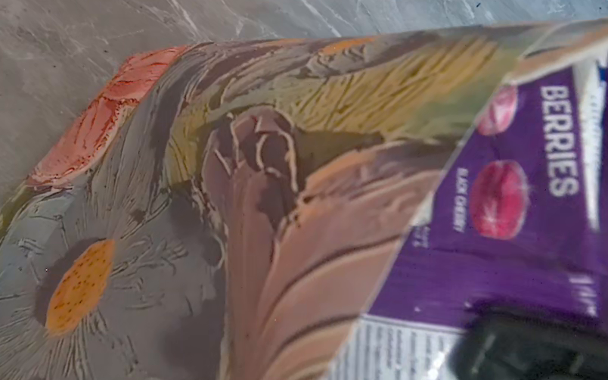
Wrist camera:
### What distance separates pixel (1, 102) from the camera (millimeters)? Digits only.
320

### Pick the farther one: pixel (165, 155) or pixel (57, 95).
pixel (57, 95)

### Need depth of pixel (319, 13) from the camera. Measure in millimeters. Digits only.
486

### How far away from the viewer does pixel (563, 144) sit (millimeters)? Digits only.
119

### How far from pixel (319, 13) is pixel (74, 56) (millimeters)? Digits only.
237

### How far does pixel (457, 19) lie from the point of view of this shot (millimeters)? Digits only.
587

